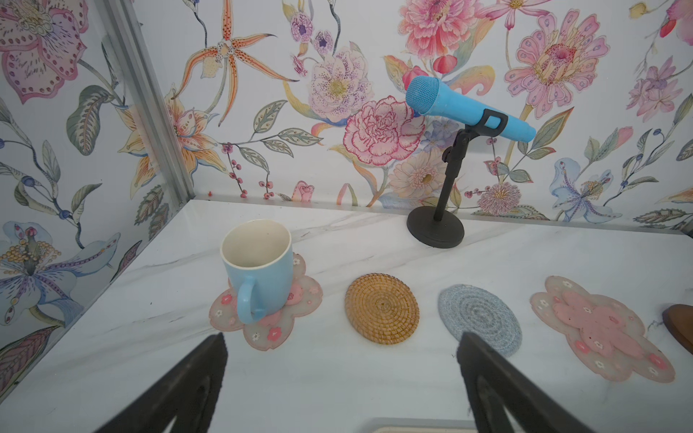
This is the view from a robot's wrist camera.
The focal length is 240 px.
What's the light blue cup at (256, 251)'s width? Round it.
3 inches

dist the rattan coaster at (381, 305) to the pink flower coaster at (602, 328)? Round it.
13 inches

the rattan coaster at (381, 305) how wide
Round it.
4 inches

